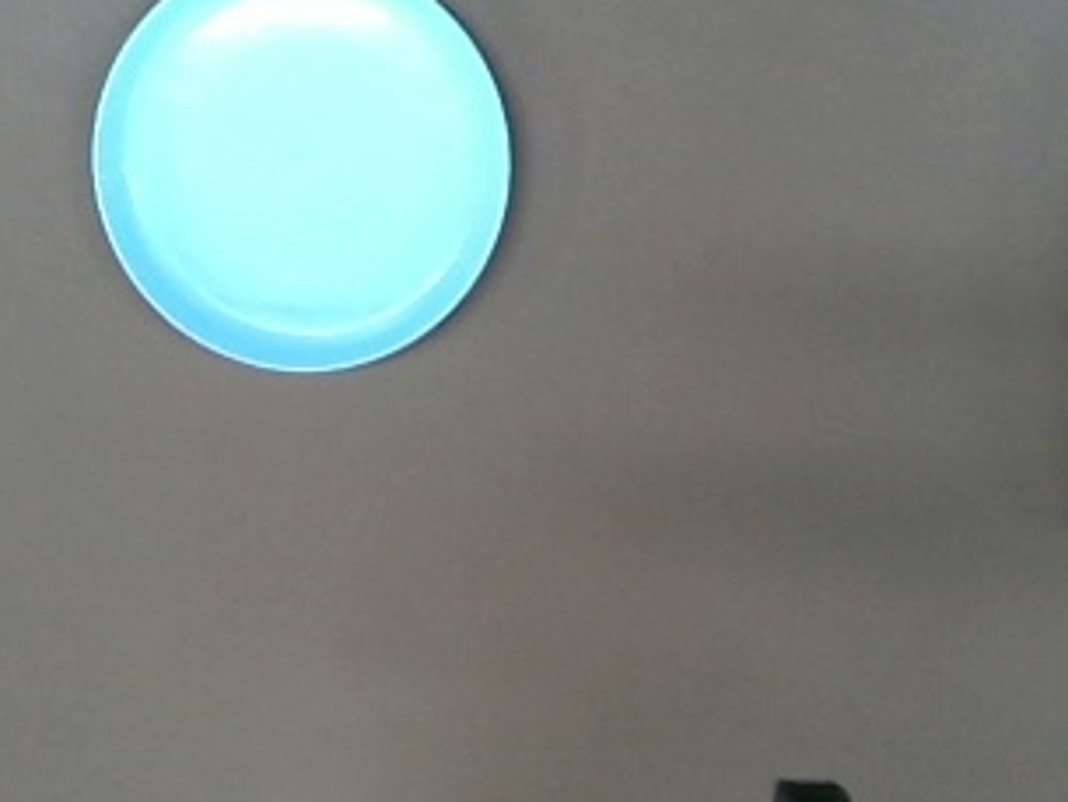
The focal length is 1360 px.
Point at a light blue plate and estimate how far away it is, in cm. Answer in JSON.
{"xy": [299, 120], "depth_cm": 60.4}
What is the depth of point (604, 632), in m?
0.649
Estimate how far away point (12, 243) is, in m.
0.628
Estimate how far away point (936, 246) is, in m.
0.606
